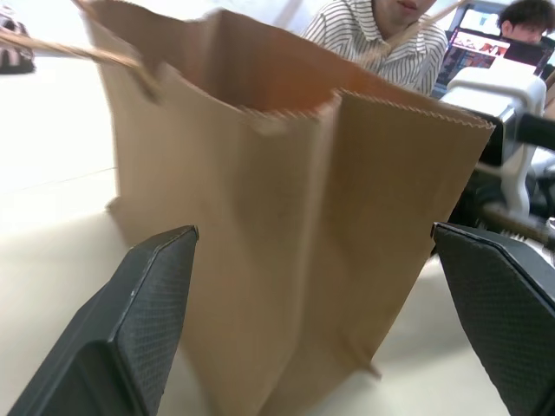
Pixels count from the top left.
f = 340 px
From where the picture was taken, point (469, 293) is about 8.2 centimeters away.
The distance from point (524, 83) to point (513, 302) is 14.3 centimeters.
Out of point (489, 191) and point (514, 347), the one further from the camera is point (489, 191).
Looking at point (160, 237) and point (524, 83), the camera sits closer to point (160, 237).
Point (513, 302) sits 6.7 centimeters from the camera.
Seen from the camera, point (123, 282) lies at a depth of 6.5 centimeters.
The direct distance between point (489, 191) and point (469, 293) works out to 13.5 centimeters.
